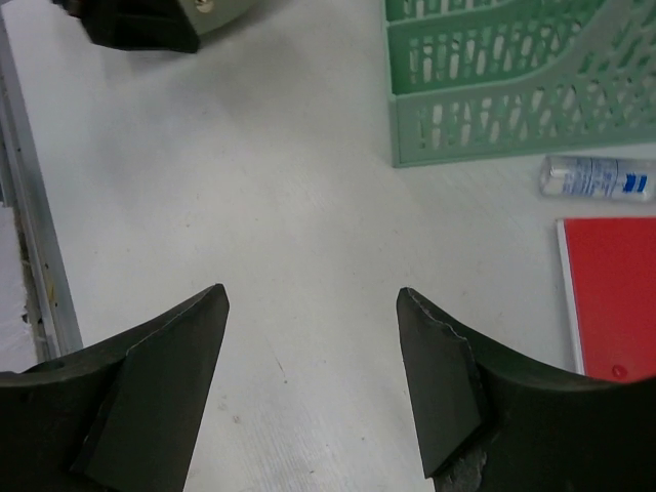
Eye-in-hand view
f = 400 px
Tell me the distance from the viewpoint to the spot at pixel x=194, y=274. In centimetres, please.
I'd estimate 36.2 centimetres.
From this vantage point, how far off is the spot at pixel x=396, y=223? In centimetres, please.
Roughly 33.6 centimetres from the viewpoint.
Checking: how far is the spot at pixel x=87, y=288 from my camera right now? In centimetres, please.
The depth is 38.1 centimetres.
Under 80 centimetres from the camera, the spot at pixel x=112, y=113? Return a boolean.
True
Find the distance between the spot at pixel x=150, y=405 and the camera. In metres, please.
Maybe 0.087 metres.
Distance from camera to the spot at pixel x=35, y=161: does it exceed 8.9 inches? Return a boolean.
True
